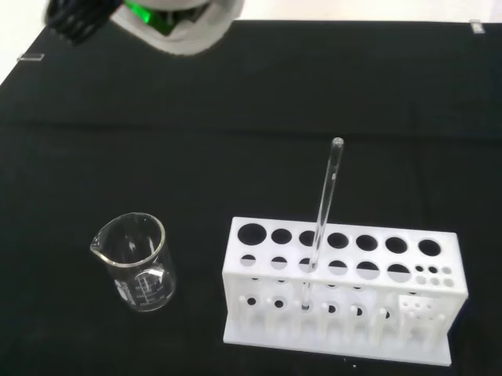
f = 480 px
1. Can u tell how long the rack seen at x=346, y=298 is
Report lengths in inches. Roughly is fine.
9 inches
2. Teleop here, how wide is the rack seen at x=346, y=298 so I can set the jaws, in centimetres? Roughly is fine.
13 centimetres
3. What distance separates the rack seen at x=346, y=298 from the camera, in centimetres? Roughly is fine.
52 centimetres
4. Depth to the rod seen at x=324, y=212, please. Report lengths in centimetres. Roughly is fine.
40 centimetres
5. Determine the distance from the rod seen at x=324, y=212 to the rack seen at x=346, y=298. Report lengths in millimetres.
157 millimetres
